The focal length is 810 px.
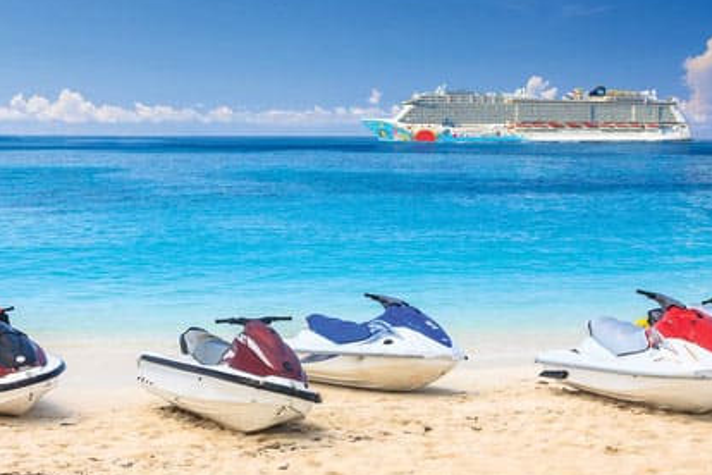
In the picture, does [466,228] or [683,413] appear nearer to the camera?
[683,413]

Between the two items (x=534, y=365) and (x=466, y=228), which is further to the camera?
(x=466, y=228)

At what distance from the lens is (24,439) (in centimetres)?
716

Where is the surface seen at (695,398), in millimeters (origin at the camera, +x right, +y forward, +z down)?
(3217, 7793, 1524)

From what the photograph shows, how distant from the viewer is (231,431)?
7389 millimetres

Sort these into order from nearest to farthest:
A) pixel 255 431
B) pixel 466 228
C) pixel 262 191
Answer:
pixel 255 431 → pixel 466 228 → pixel 262 191

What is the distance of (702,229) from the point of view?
2973cm

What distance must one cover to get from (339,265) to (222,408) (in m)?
13.7

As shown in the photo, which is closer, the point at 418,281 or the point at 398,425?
the point at 398,425

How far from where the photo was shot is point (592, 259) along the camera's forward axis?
22.1m

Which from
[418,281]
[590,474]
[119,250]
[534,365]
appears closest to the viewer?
[590,474]

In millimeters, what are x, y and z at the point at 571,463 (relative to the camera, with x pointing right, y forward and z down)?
(1699, 6469, 1782)

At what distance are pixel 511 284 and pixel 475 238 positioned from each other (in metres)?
8.79

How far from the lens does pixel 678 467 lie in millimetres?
6330

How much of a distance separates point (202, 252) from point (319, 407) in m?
15.0

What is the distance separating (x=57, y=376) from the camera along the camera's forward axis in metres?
7.66

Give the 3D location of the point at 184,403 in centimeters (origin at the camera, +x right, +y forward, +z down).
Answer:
(-160, 760, 155)

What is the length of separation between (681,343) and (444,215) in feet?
87.1

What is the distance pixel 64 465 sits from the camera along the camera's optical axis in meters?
6.41

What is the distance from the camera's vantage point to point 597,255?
22766 millimetres

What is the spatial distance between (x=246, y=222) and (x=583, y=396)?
2328cm

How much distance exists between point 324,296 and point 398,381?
7.63 metres

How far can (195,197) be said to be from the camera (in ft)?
144
